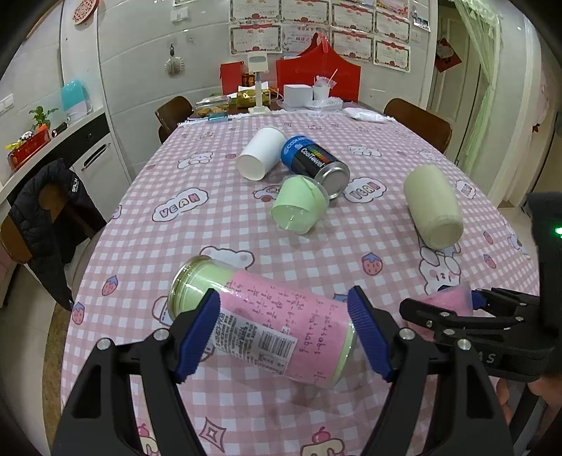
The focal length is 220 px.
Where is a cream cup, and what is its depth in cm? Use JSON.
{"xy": [434, 205], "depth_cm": 21.8}
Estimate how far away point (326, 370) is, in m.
0.109
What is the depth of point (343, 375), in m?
0.150
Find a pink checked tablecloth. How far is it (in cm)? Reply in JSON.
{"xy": [225, 225], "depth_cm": 27.7}
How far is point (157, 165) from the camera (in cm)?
40.5
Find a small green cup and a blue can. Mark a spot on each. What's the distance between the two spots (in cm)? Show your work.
Small green cup: at (299, 205), depth ~ 23.0 cm
Blue can: at (316, 165), depth ~ 27.3 cm
Difference in the image plane ~ 6.6 cm
Depth difference = 27.3 - 23.0 = 4.3 cm
Distance = sqrt(difference in the image plane**2 + depth difference**2) = sqrt(6.6**2 + 4.3**2) = 7.9 cm
